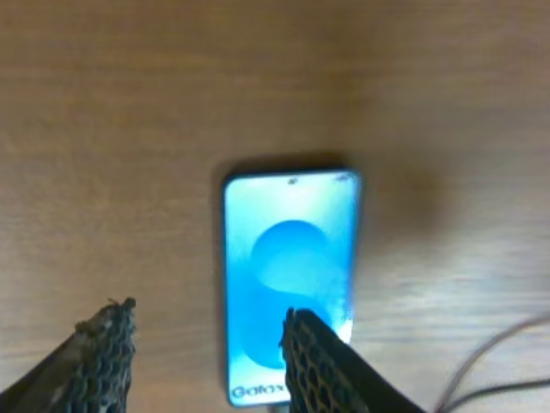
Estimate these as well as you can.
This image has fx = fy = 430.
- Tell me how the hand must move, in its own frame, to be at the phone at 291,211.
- 4.1 centimeters right; 4.3 centimeters down; 12.6 centimeters forward
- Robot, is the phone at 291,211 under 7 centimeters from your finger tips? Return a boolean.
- False
